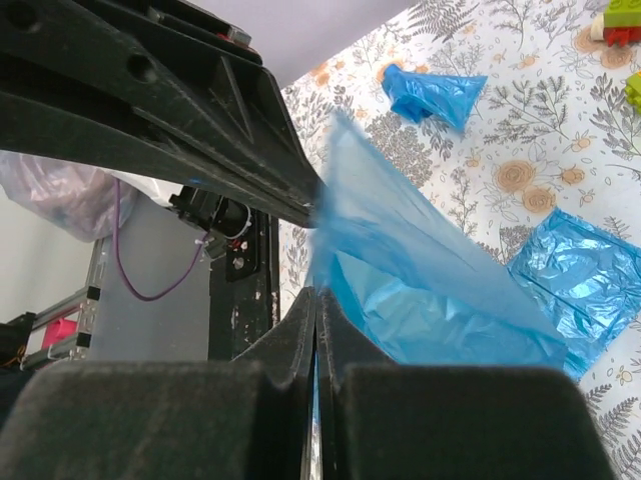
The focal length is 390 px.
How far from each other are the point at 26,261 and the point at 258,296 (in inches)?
77.45

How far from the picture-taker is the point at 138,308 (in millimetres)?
776

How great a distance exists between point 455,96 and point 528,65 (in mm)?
88

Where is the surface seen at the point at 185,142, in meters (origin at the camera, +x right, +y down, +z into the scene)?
(-0.049, -0.037, 0.143)

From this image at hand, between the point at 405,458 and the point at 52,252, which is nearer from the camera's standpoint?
the point at 405,458

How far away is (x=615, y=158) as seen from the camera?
1.240ft

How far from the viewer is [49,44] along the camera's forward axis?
0.391 feet

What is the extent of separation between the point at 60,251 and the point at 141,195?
5.007 ft

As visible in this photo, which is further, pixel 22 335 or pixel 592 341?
pixel 22 335

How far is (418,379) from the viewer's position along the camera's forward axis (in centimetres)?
3.3

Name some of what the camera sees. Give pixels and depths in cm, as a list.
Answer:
- folded bag (576, 281): 35.7 cm
- small wad (431, 95): 51.3 cm

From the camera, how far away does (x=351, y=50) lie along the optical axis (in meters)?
0.682

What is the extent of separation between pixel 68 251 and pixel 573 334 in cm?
242.1

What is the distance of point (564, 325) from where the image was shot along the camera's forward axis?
1.151ft

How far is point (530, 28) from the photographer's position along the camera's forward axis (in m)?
0.487

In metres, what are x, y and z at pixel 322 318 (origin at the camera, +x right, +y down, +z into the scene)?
(0.000, 0.021, 0.110)

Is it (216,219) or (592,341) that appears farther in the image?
(216,219)

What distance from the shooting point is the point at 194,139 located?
0.138 meters
